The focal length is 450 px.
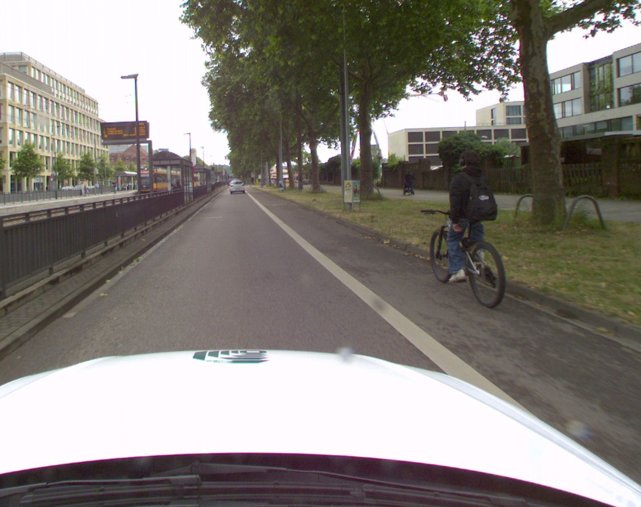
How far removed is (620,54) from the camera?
63.8 m

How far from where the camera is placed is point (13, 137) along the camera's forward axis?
204 feet

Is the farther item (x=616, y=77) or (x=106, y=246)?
(x=616, y=77)

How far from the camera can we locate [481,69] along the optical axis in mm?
23463

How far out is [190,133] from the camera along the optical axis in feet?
94.5

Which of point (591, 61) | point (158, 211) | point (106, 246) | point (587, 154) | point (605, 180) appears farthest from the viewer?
point (591, 61)

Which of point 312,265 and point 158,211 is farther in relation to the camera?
point 158,211

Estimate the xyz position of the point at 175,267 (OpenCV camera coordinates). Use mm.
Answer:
(-2623, 281, 7808)

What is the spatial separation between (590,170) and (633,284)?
17.9 m

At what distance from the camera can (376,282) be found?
6912mm

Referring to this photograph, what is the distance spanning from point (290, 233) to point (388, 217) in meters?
4.21

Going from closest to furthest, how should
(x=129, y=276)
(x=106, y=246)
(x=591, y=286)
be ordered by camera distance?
(x=591, y=286)
(x=129, y=276)
(x=106, y=246)

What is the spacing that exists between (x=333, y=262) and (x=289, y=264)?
768 millimetres

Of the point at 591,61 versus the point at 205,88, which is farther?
the point at 591,61

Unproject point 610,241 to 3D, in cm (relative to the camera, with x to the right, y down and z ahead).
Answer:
(498, -31, 944)

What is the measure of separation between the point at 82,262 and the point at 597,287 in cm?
716

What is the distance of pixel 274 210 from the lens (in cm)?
2112

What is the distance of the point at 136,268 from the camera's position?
25.1ft

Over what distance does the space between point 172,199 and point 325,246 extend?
10.9m

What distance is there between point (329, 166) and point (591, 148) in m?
52.7

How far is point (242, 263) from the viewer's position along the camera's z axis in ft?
27.0

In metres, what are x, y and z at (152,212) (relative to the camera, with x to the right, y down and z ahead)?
(-5.54, -1.24, 13.97)

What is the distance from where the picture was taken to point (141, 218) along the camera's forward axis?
480 inches
